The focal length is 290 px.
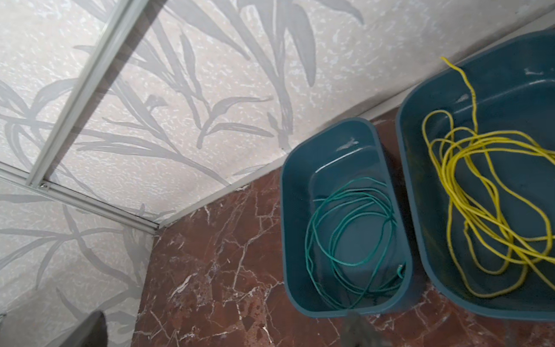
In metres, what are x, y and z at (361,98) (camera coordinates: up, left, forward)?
(0.121, -0.136, 0.530)

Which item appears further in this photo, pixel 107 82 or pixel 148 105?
pixel 148 105

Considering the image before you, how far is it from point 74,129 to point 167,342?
502 millimetres

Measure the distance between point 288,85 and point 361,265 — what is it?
28.2 cm

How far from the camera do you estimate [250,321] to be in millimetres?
516

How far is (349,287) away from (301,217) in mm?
117

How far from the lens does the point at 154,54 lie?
0.44 meters

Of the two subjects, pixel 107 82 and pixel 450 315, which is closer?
pixel 450 315

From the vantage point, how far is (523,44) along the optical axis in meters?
0.34

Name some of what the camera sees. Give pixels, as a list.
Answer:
- coiled green cable (349,238)

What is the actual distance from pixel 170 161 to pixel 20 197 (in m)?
0.46

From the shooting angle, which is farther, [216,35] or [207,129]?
[207,129]

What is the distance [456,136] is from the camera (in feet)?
1.32

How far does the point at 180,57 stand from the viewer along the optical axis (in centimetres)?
44.4

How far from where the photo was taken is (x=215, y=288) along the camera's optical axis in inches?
23.92

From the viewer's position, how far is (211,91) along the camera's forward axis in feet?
1.66

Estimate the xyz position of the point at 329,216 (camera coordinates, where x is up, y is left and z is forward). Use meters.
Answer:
(-0.062, -0.076, 0.488)

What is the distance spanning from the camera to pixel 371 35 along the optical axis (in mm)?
437
